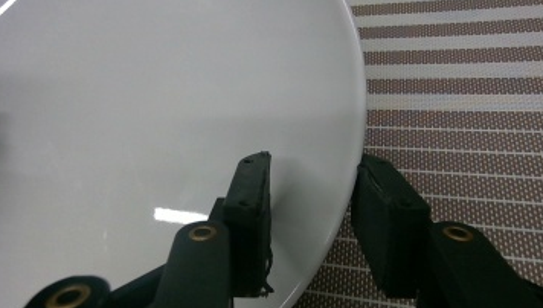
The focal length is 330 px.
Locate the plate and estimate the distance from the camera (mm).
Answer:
[150, 89], 144 mm

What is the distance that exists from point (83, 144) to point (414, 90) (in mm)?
173

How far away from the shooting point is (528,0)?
0.197 meters

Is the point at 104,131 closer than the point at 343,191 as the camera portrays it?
No

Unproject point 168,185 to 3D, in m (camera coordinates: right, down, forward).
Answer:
(-0.038, 0.012, 0.126)

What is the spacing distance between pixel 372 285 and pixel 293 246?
0.075m

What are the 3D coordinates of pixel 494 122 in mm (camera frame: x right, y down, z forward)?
(115, -16, 165)

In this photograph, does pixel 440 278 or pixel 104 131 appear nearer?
pixel 440 278

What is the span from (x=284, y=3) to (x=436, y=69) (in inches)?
4.60

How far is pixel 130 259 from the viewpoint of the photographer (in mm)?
119

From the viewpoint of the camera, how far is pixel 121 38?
6.16 inches

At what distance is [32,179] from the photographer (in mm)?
151

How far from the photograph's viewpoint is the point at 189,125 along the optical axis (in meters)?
0.130

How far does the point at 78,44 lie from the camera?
16.4cm

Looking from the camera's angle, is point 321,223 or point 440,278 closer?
point 440,278

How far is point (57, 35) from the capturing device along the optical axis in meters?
0.167

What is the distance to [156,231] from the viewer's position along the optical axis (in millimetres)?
120

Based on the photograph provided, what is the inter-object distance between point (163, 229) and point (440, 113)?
0.150 metres
